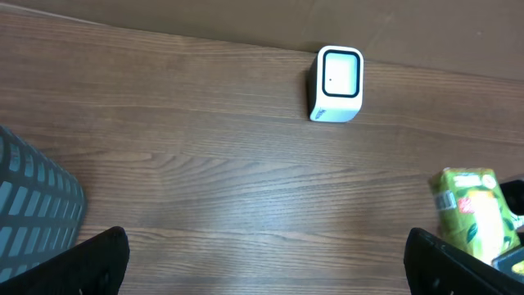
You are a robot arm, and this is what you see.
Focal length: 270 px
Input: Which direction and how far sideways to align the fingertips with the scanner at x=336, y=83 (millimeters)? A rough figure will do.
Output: Best guess: 130mm right.
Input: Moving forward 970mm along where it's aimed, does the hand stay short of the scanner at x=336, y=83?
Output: No
